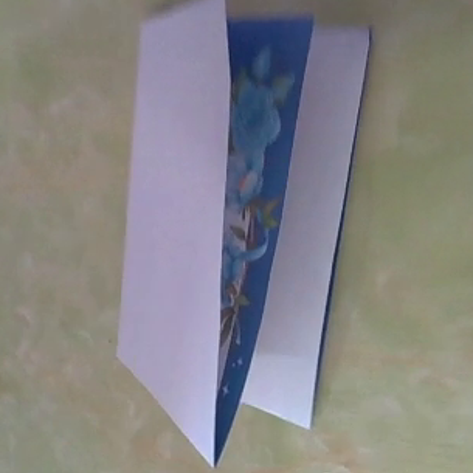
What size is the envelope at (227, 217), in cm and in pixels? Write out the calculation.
True size ≈ 12.6 cm
Edges: (193, 444), (258, 18)
Size in the image = sqrt((258 - 193)^2 + (444 - 18)^2) = 431 px
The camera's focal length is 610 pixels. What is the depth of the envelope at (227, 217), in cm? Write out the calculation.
Distance from the camera = focal length * true size / size in the image = 610 * 12.6 / 431 = 17.8 cm
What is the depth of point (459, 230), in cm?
16.7
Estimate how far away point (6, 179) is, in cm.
26.6
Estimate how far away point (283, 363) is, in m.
0.203
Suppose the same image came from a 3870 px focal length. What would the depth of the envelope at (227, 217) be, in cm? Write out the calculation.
Distance from the camera = focal length * true size / size in the image = 3870 * 12.6 / 431 = 113.1 cm
